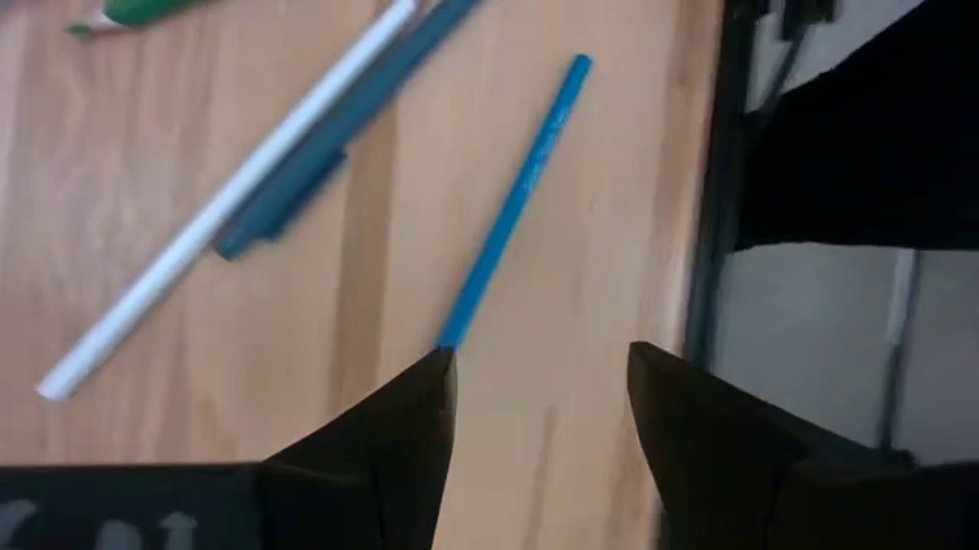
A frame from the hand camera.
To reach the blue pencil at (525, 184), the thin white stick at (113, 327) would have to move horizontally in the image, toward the right.
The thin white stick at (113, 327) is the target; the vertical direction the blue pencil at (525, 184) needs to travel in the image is down.
